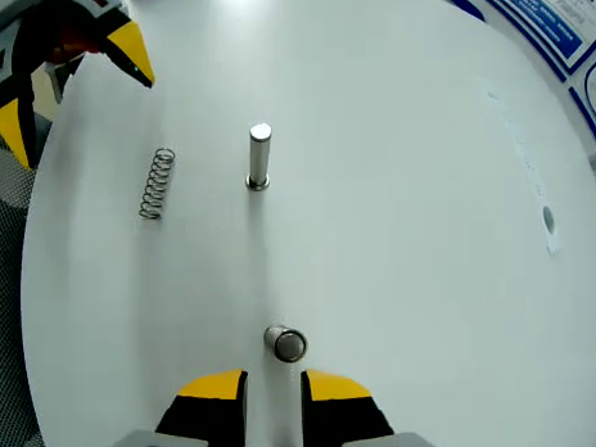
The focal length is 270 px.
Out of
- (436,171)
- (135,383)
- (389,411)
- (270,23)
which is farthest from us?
(270,23)

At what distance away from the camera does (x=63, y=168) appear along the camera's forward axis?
168mm

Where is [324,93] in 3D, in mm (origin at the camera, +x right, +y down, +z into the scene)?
(27, -123, 235)

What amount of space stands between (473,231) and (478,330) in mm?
88

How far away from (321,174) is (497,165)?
232 millimetres

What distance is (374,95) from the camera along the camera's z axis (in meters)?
0.247

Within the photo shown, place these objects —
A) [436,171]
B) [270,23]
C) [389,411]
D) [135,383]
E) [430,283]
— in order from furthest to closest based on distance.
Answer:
[270,23]
[436,171]
[430,283]
[389,411]
[135,383]

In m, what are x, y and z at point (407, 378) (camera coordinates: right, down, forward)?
(0.082, 0.108, 0.161)

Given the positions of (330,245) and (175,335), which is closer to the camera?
(175,335)

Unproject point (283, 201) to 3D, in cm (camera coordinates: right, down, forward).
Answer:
(-1.0, -1.6, 18.9)

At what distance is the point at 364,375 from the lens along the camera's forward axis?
6.19 inches

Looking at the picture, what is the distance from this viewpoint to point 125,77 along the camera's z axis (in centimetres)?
21.2

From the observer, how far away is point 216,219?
0.579 feet

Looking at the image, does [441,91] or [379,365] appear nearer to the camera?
[379,365]

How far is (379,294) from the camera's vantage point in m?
0.178

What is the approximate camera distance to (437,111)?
262mm

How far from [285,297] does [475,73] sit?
46.9 centimetres

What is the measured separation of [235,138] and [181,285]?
0.386 feet

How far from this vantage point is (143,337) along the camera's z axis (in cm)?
14.1

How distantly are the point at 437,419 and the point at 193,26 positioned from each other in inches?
18.75

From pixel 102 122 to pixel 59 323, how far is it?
177mm

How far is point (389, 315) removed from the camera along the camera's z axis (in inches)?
6.86

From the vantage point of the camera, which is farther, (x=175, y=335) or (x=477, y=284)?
(x=477, y=284)
